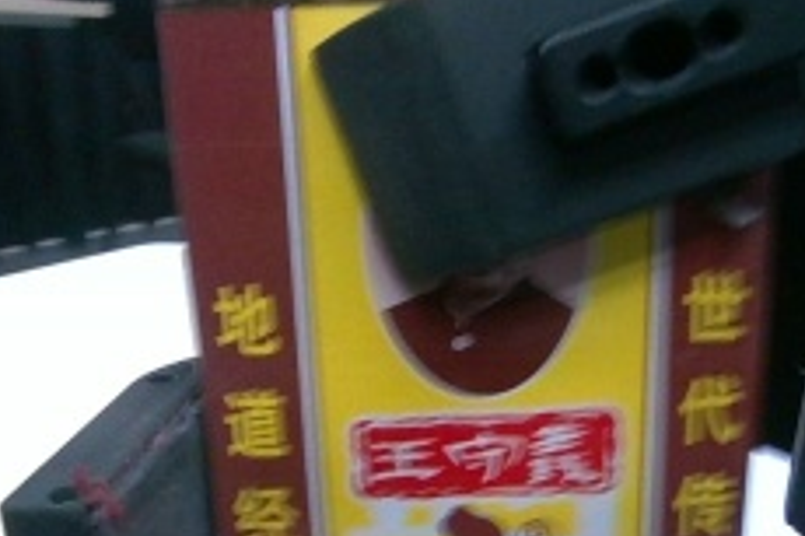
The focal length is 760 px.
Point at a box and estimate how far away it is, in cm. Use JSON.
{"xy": [488, 429], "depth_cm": 7.3}
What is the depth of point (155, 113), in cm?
217.0
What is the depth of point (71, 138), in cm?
218.6
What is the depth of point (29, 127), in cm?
209.0
